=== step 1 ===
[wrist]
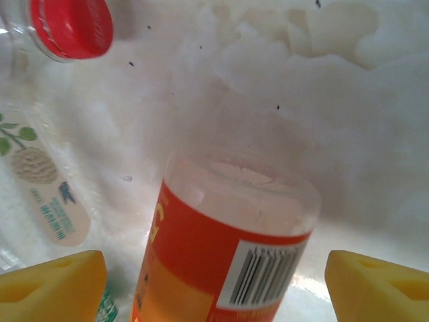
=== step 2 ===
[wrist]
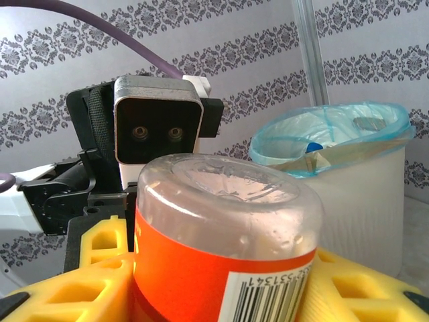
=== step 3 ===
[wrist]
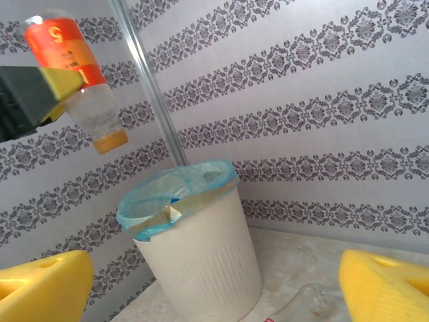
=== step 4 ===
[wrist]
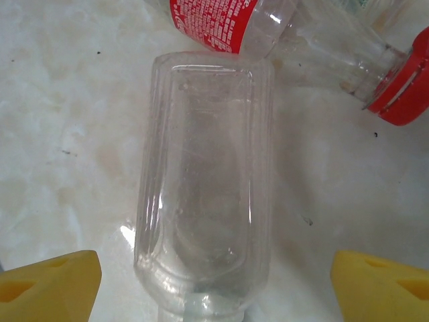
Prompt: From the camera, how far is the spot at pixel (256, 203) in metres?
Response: 0.154 metres or so.

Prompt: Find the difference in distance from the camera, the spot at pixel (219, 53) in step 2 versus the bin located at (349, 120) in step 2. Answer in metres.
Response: By about 0.137 metres.

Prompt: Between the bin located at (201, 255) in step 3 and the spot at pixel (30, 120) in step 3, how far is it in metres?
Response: roughly 0.349 metres

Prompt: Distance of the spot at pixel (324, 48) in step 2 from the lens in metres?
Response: Around 0.736 metres.

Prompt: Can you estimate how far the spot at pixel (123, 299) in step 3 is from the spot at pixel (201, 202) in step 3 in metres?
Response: Somewhere around 0.547 metres.

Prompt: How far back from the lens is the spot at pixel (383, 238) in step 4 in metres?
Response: 0.142 metres from the camera.

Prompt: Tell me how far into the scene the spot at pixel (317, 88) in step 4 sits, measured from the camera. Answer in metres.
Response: The camera is 0.160 metres from the spot at pixel (317, 88) in step 4.

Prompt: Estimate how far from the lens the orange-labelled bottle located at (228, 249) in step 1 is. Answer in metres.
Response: About 0.076 metres.

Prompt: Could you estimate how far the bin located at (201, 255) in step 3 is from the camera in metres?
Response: Estimated at 0.485 metres.

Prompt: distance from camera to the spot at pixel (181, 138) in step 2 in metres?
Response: It's about 0.147 metres away.

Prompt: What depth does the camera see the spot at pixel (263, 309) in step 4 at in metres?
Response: The spot at pixel (263, 309) in step 4 sits about 0.145 metres away.

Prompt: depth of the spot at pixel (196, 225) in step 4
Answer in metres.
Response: Depth: 0.156 metres.

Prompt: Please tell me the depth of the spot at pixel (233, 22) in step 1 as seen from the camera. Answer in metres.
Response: It's roughly 0.127 metres from the lens.

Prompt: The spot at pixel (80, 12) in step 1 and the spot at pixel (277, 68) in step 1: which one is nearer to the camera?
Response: The spot at pixel (80, 12) in step 1 is closer to the camera.

